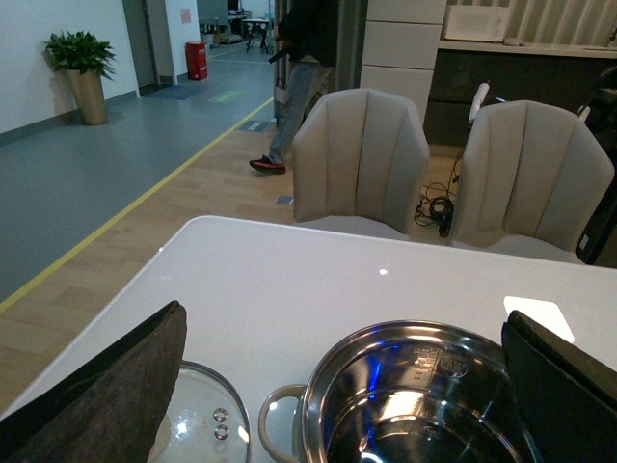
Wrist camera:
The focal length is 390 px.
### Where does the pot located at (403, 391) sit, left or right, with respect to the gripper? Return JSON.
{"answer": "right"}

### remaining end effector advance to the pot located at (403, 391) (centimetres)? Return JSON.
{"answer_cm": 19.0}

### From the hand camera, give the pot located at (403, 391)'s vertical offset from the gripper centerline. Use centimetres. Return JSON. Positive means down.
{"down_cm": 27.1}

